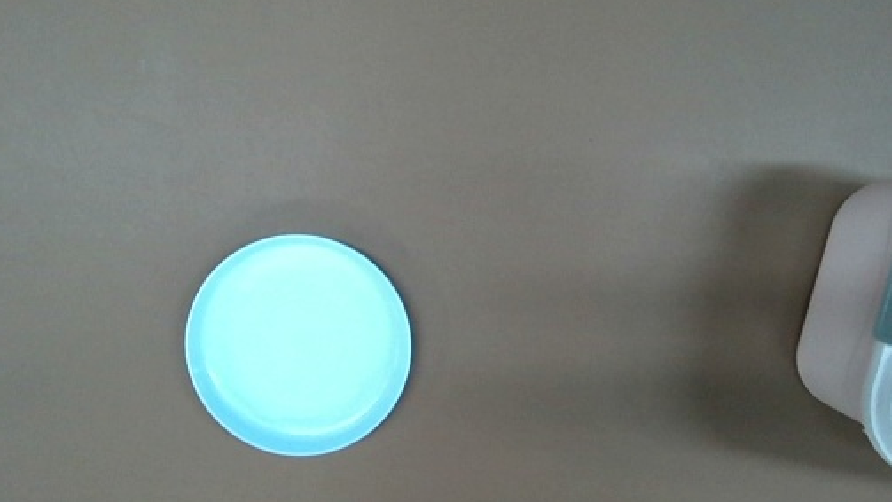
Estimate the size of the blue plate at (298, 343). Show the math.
Physical size ~ 18.7 cm
Opposite edges: (185, 345), (412, 345)
Size in pixels = 412 - 185 = 227 px
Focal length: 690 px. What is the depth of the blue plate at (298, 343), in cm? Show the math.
Depth = focal length * physical size / size in pixels = 690 * 18.7 / 227 = 56.8 cm
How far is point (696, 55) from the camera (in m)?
0.567
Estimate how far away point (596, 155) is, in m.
0.575
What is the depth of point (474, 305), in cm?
58.8
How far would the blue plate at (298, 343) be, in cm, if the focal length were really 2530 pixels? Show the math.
Depth = focal length * physical size / size in pixels = 2530 * 18.7 / 227 = 208.4 cm
